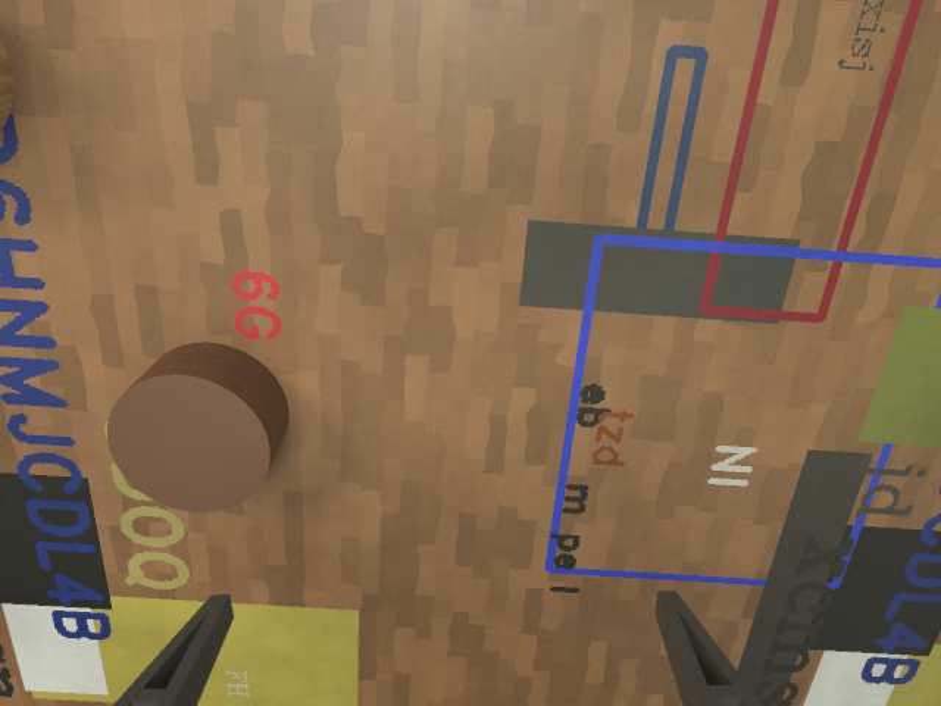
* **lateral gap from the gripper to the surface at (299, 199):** Left 5 centimetres.
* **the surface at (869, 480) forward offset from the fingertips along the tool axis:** 12 centimetres.
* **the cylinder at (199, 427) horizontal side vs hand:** Left.
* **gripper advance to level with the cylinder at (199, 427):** 9 centimetres.
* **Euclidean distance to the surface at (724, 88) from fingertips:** 18 centimetres.
